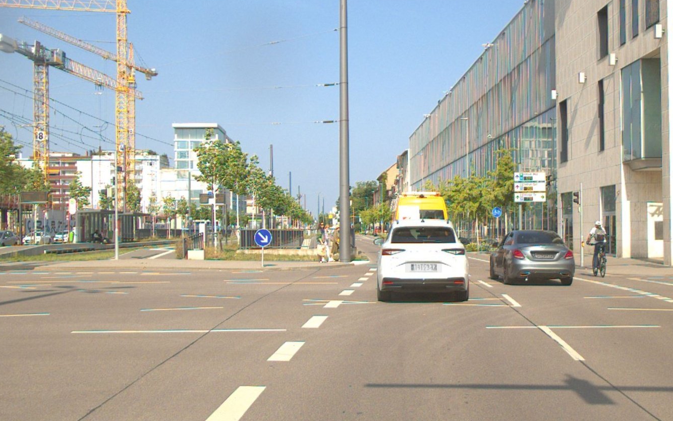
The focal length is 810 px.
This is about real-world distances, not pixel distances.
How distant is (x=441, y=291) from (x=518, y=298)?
6.78 feet

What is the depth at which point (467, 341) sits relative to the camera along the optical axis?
10556 millimetres

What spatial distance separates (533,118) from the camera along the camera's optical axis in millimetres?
58298

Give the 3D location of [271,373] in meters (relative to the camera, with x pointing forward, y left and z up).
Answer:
(8.32, 0.65, -1.58)

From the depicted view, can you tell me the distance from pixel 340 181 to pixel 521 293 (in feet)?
59.9

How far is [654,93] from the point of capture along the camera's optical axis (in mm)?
37578

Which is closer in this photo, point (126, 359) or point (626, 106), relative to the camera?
point (126, 359)

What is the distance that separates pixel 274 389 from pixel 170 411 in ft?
3.56

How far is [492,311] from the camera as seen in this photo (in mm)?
13888

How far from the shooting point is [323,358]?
9.44 meters

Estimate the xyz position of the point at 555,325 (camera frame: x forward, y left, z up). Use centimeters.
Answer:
(1185, -324, -163)

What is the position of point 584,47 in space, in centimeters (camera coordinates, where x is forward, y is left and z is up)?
(4572, -1415, 888)

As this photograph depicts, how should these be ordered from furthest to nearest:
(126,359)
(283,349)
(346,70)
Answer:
(346,70), (283,349), (126,359)

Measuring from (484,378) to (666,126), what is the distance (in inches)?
1174

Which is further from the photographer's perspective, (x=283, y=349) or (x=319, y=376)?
(x=283, y=349)

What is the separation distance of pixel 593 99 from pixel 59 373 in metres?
40.3

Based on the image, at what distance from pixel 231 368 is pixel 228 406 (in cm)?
177

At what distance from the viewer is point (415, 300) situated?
52.9 ft

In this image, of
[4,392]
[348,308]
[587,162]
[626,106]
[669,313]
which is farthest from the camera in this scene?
[587,162]

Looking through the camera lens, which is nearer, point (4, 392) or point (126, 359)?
point (4, 392)

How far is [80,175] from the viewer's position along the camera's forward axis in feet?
233

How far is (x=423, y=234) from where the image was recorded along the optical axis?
15297 millimetres

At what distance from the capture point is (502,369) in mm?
8489
